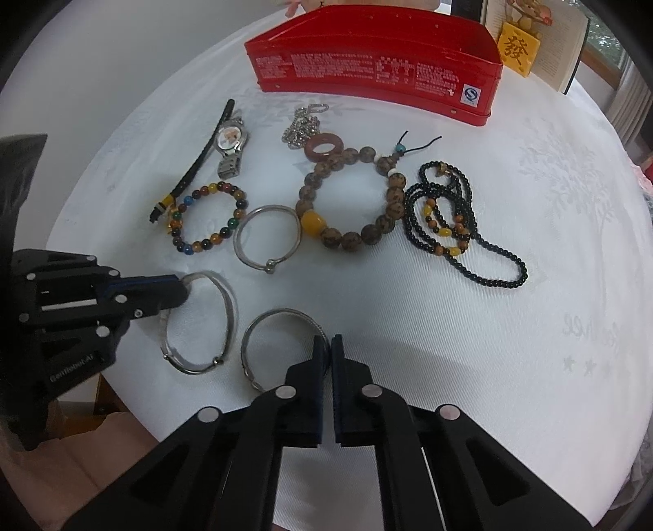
Prompt: How far is the surface at (447,196) to the surface at (117,249)?
Response: 285 mm.

Prompt: Give me the range from the camera to the surface at (153,411).
Response: 127 mm.

Prompt: depth of the surface at (117,249)
Response: 181 mm.

Prompt: What's the distance to the surface at (164,416) from the camera position?
Response: 125 mm.

